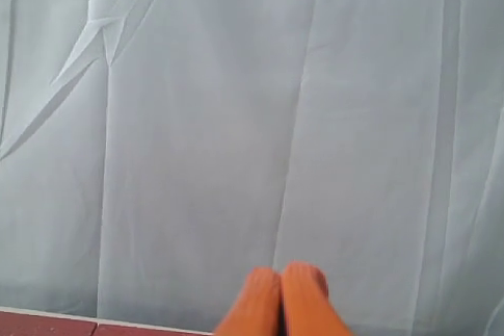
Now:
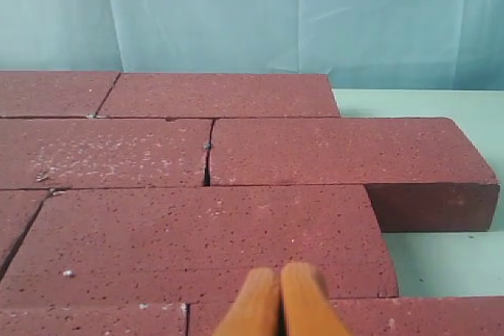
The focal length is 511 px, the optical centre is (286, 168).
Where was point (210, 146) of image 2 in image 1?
out of view
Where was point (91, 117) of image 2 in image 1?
out of view
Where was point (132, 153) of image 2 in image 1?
out of view
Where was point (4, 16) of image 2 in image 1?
[0, 244]
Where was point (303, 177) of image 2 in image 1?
out of view
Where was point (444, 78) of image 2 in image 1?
out of view
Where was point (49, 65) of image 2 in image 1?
[30, 289]
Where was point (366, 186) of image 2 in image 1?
out of view
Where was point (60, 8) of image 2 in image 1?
[54, 244]
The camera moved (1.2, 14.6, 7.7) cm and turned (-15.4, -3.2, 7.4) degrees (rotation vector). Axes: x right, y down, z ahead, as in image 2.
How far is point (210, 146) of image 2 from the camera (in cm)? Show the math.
Match in image 1: out of view, so can't triangulate
Depth by eye ~ 44.7 cm
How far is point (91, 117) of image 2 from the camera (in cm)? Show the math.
Match in image 1: out of view, so can't triangulate
Depth by eye ~ 48.3 cm
